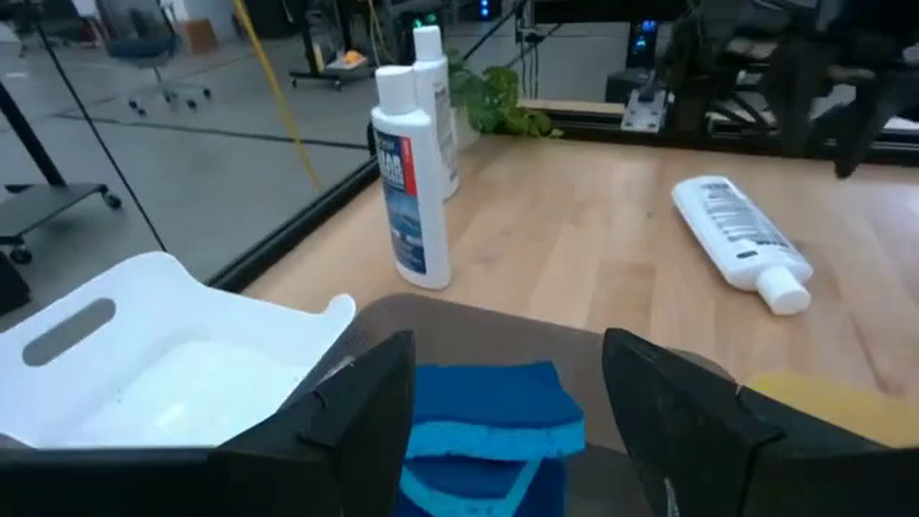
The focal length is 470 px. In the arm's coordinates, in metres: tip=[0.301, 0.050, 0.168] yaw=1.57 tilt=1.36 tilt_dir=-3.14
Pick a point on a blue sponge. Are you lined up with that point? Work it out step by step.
Blue sponge: at (496, 411)
Going straight down, the gripper lands: below the picture
Offset right in the picture: about 0.000 m
Offset up in the picture: about 0.056 m
Picture right, in the arm's axes = (cos(yaw), sin(yaw)) = (cos(1.57), sin(1.57)) = (0.001, 1.000)
Picture up, in the arm's axes = (-sin(yaw), cos(yaw)) = (-1.000, 0.001)
Move = offset right * picture right + offset up * picture up = 0.000 * (0.001, 1.000) + 0.056 * (-1.000, 0.001) = (-0.056, 0.000) m
Target = tip + move = (0.301, 0.050) + (-0.056, 0.000) = (0.245, 0.050) m
Length of the move = sqrt((-0.056)^2 + 0.000^2) = 0.056 m
Lined up (within 0.02 m)? 0.056 >= 0.02, so no
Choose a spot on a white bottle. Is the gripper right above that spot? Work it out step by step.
White bottle: at (761, 264)
Going straight down, the gripper lands: below the picture
Offset right in the picture: about 0.219 m
Offset up in the picture: about 0.223 m
Picture right, in the arm's axes = (cos(yaw), sin(yaw)) = (cos(1.57), sin(1.57)) = (0.001, 1.000)
Picture up, in the arm's axes = (-sin(yaw), cos(yaw)) = (-1.000, 0.001)
Move = offset right * picture right + offset up * picture up = 0.219 * (0.001, 1.000) + 0.223 * (-1.000, 0.001) = (-0.223, 0.219) m
Target = tip + move = (0.301, 0.050) + (-0.223, 0.219) = (0.078, 0.269) m
Length of the move = sqrt((-0.223)^2 + 0.219^2) = 0.313 m
Lined up (within 0.02 m)? 0.313 >= 0.02, so no
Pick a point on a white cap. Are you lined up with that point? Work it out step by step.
White cap: at (786, 296)
Going straight down, the gripper lands: below the picture
Offset right in the picture: about 0.224 m
Offset up in the picture: about 0.195 m
Picture right, in the arm's axes = (cos(yaw), sin(yaw)) = (cos(1.57), sin(1.57)) = (0.001, 1.000)
Picture up, in the arm's axes = (-sin(yaw), cos(yaw)) = (-1.000, 0.001)
Move = offset right * picture right + offset up * picture up = 0.224 * (0.001, 1.000) + 0.195 * (-1.000, 0.001) = (-0.195, 0.224) m
Target = tip + move = (0.301, 0.050) + (-0.195, 0.224) = (0.106, 0.274) m
Length of the move = sqrt((-0.195)^2 + 0.224^2) = 0.297 m
Lined up (within 0.02 m)? 0.297 >= 0.02, so no
